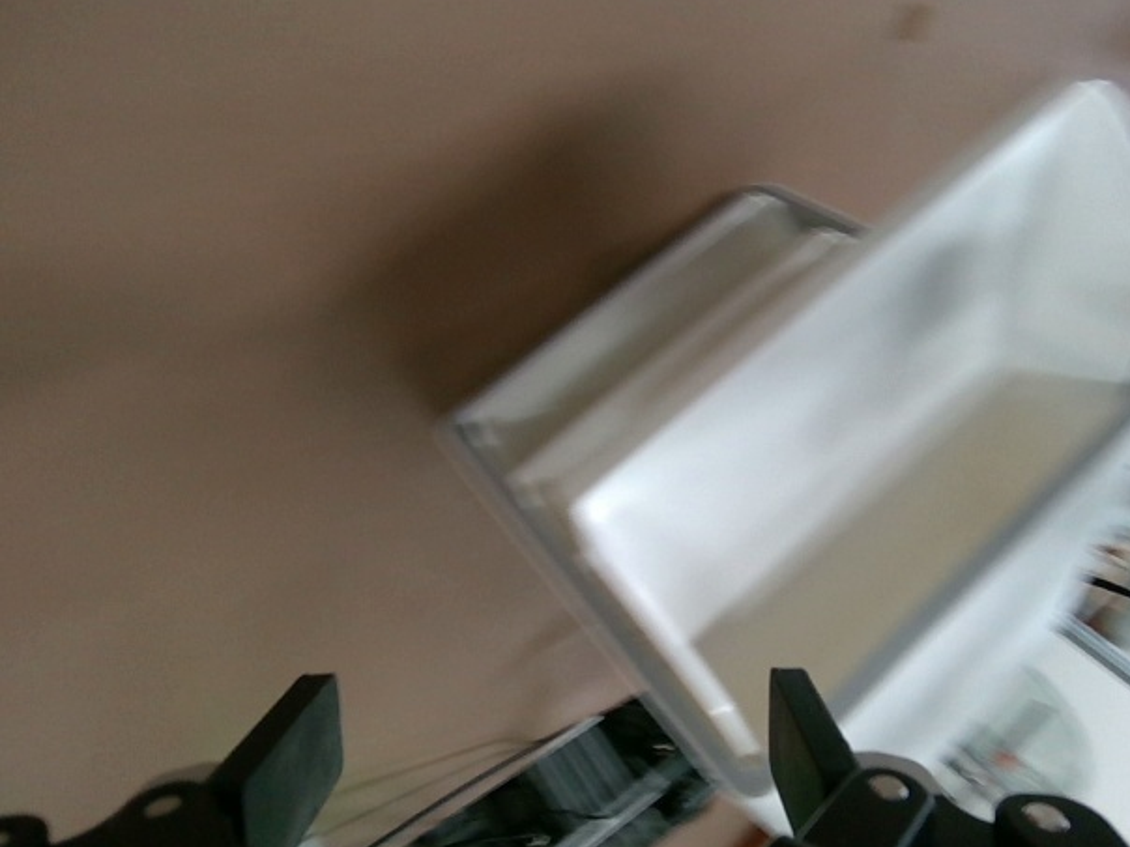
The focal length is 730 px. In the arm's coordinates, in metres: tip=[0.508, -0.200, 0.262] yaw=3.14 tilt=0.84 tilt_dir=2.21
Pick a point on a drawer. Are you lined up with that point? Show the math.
Drawer: at (803, 475)
Going straight down, the gripper lands at: (256, 231)
Offset right in the picture ≈ 0.166 m
Offset up in the picture ≈ -0.090 m
Picture right, in the arm's axes = (cos(yaw), sin(yaw)) = (cos(3.14), sin(3.14)) = (-1.000, 0.002)
Picture up, in the arm's axes = (-sin(yaw), cos(yaw)) = (-0.002, -1.000)
Move = offset right × picture right + offset up × picture up = 0.166 × (-1.000, 0.002) + (-0.090) × (-0.002, -1.000) = (-0.166, 0.090) m
New position = tip + move = (0.508, -0.200) + (-0.166, 0.090) = (0.342, -0.110) m
Length of the move = √((-0.166)² + 0.090²) = 0.189 m
Lined up (within 0.02 m)? 0.189 ≥ 0.02, so no
